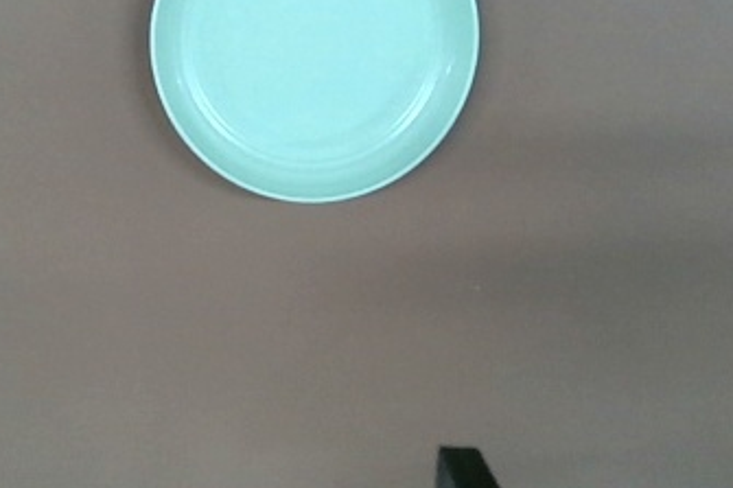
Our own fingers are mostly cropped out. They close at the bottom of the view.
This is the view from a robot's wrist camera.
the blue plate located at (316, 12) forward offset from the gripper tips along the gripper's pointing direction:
14.8 in
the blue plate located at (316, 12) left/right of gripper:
right
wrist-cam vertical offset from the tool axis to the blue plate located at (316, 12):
4.2 in up
